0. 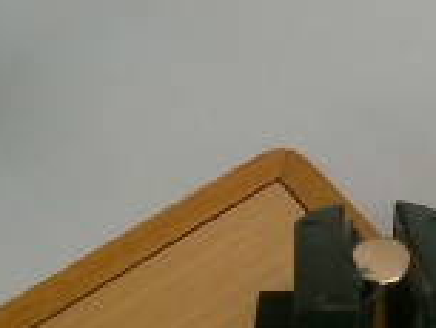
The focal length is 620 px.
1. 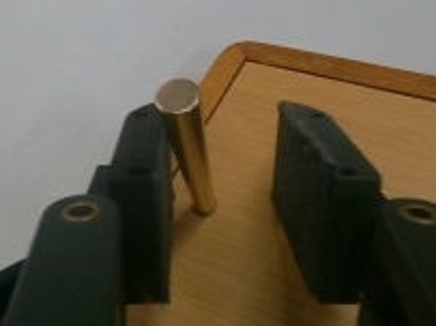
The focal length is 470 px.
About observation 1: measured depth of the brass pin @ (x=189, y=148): 9.2 centimetres
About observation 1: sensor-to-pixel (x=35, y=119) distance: 13.8 centimetres
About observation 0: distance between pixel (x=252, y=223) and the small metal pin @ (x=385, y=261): 8.6 centimetres
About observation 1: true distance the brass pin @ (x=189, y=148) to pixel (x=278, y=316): 3.8 centimetres
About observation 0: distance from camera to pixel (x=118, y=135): 21.9 centimetres
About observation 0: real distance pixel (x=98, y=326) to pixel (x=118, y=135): 7.7 centimetres
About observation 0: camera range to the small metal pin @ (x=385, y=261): 8.9 centimetres
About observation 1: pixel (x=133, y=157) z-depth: 8.2 centimetres
